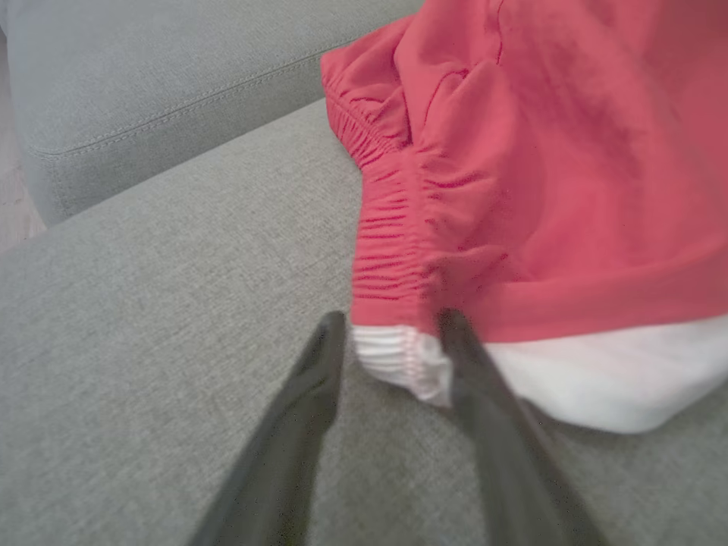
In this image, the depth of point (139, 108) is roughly 14 inches.
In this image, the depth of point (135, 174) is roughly 14 inches.
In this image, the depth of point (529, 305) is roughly 4 inches.
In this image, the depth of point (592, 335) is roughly 4 inches.
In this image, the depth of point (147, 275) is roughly 6 inches.
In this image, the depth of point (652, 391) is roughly 3 inches.
